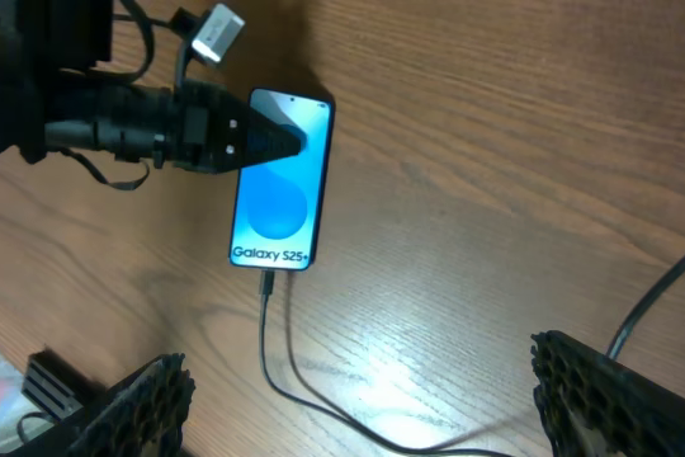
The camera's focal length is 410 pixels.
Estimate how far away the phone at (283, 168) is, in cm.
36.8
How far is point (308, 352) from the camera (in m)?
0.40
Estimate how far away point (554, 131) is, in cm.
30.5
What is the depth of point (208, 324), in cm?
44.8
